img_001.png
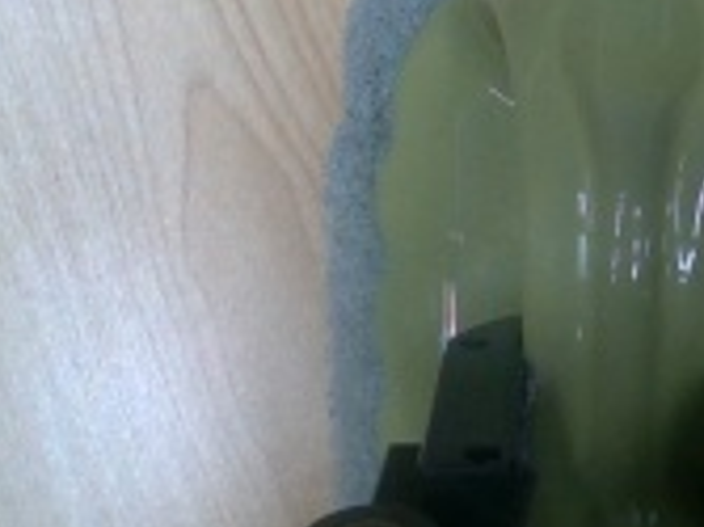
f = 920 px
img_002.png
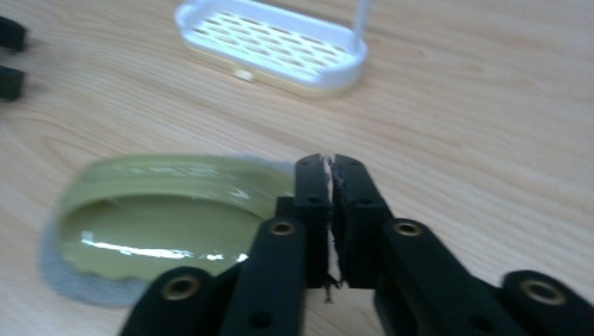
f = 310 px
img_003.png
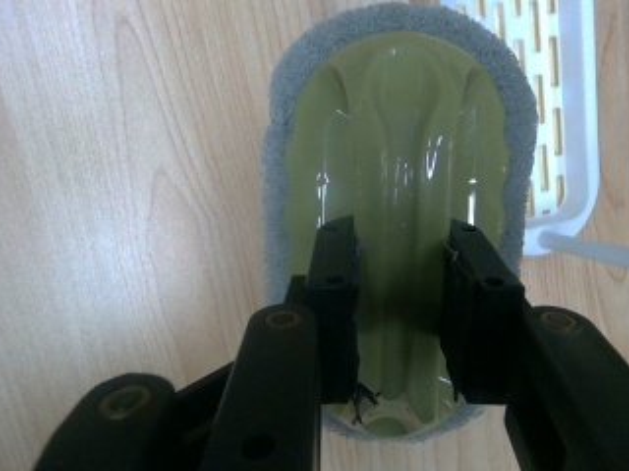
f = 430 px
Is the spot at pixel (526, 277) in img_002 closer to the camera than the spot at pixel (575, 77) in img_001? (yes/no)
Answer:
yes
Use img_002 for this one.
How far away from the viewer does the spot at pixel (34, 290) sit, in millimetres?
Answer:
149
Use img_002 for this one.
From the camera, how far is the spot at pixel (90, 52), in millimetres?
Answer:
273
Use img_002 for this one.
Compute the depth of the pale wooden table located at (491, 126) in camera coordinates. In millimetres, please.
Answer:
217
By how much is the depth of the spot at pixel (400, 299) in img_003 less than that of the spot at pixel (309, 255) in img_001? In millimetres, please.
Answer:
86
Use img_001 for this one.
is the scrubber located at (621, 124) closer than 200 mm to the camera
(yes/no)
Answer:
yes
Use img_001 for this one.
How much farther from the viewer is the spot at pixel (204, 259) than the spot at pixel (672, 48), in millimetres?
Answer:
90
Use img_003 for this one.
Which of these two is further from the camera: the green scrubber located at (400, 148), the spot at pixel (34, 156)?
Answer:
spot at pixel (34, 156)
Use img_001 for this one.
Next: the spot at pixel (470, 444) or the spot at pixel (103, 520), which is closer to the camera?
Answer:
spot at pixel (470, 444)
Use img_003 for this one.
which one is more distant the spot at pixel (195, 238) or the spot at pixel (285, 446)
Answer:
spot at pixel (195, 238)
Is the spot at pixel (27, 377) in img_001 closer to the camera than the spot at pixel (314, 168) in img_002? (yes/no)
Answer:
no
